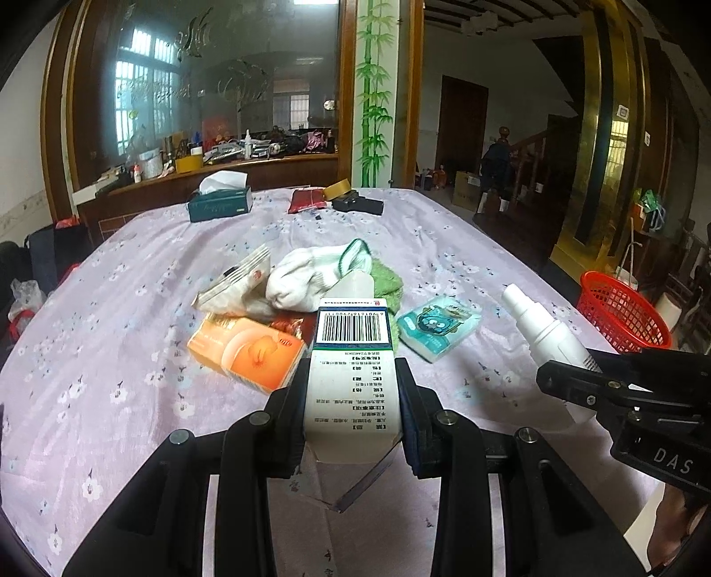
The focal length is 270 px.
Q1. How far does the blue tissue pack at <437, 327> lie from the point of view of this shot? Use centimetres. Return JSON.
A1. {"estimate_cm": 24.2}

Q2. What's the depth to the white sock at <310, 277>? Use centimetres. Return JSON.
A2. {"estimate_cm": 21.9}

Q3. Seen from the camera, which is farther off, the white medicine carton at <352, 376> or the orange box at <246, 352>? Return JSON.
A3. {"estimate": "orange box"}

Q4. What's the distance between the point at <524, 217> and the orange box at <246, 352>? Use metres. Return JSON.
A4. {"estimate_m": 3.104}

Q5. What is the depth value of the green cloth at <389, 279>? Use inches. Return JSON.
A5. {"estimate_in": 10.1}

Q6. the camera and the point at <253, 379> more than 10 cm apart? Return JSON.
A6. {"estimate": true}

